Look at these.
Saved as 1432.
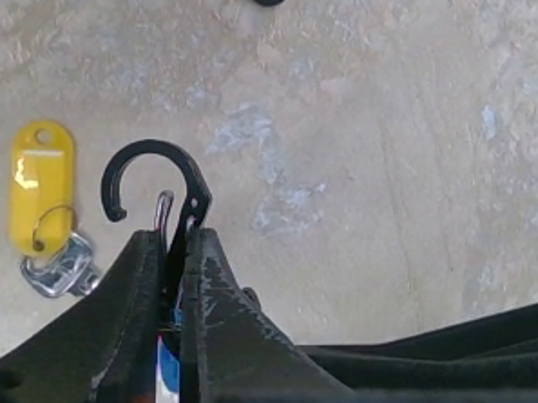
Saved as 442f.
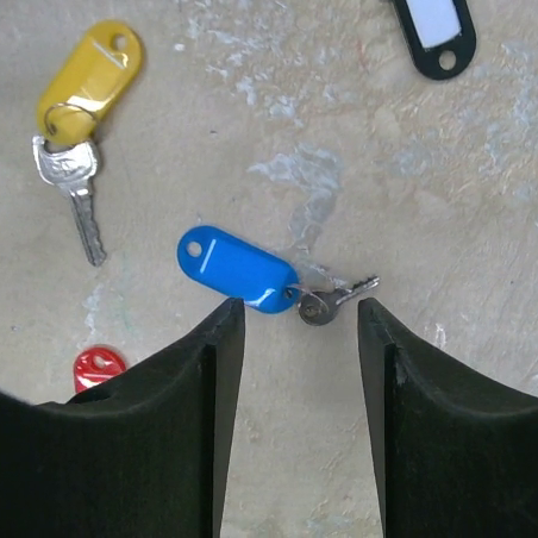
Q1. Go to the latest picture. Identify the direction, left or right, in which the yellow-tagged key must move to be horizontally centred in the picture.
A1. right

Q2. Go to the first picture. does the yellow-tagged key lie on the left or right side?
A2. left

